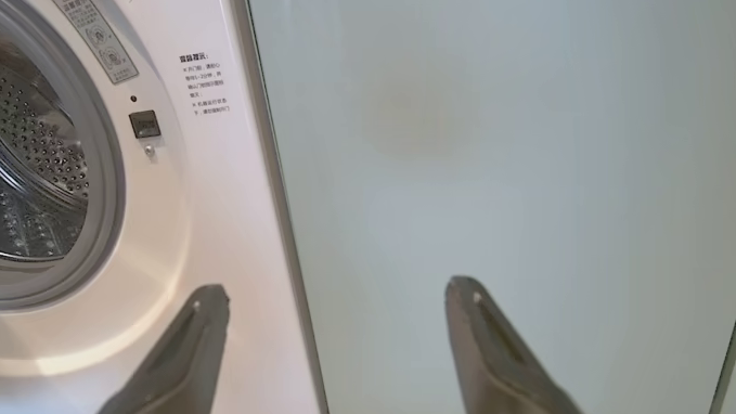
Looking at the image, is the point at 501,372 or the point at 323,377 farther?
the point at 323,377

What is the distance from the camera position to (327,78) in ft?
1.324

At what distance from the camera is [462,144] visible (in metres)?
0.431

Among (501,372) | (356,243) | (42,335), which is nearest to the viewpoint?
(501,372)

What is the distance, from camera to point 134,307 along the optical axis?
517 millimetres

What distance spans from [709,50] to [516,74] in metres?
0.145

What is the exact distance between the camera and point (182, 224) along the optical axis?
1.552 feet

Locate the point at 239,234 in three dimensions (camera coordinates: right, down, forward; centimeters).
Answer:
(-11.4, 2.5, 46.2)

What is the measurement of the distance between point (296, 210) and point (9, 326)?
34.8 centimetres

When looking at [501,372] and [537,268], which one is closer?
[501,372]

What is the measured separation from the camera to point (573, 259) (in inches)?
19.09

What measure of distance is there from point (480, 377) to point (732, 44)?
43.8 centimetres

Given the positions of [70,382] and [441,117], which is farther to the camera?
[70,382]

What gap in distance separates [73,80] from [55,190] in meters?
0.148

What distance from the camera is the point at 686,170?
45.2 centimetres

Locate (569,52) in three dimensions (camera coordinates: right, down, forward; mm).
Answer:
(148, -114, 404)

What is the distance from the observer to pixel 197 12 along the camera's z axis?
0.378 m

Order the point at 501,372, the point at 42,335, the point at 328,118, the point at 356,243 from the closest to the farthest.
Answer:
the point at 501,372 → the point at 328,118 → the point at 356,243 → the point at 42,335

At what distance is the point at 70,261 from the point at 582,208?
0.473 meters

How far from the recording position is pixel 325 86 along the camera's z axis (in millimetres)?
407

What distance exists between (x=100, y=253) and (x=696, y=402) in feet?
2.082

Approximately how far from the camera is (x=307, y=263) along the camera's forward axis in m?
0.476

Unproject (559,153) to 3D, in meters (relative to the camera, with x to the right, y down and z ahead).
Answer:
(0.154, -0.043, 0.439)
